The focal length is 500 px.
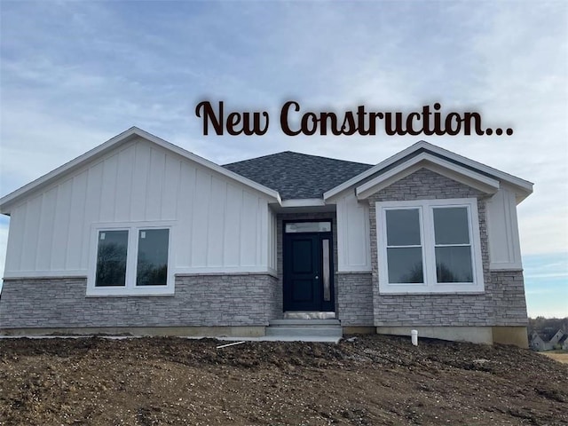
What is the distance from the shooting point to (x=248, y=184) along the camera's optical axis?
1136cm

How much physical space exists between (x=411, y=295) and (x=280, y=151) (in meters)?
8.16

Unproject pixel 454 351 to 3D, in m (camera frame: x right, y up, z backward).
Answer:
(3.25, -2.64, -9.44)

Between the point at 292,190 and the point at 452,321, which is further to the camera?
the point at 292,190

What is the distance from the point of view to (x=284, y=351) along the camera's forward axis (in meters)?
8.31

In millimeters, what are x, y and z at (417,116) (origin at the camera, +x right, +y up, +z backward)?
(3144, 2267, -11672)

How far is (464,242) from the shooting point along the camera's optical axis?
10.6m

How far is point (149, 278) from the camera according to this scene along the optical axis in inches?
454

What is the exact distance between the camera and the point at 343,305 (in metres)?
11.1

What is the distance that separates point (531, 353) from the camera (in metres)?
9.87

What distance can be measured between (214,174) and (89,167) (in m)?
3.26

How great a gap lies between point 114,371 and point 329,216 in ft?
25.0

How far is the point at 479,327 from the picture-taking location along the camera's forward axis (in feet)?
33.6

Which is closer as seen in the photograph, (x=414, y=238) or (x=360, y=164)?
(x=414, y=238)

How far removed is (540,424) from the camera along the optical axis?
18.0ft

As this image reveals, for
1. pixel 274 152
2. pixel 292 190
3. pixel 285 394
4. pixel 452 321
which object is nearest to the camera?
pixel 285 394

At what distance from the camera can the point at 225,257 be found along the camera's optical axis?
11367 millimetres

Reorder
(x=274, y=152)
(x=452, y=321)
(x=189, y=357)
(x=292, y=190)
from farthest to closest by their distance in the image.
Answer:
1. (x=274, y=152)
2. (x=292, y=190)
3. (x=452, y=321)
4. (x=189, y=357)

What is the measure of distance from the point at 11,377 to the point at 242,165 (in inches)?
425

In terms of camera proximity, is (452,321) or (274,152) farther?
(274,152)

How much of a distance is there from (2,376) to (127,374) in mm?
1323

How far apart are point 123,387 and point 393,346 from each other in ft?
18.3

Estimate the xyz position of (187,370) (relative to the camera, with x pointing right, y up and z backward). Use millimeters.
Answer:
(-1261, -2064, -6496)
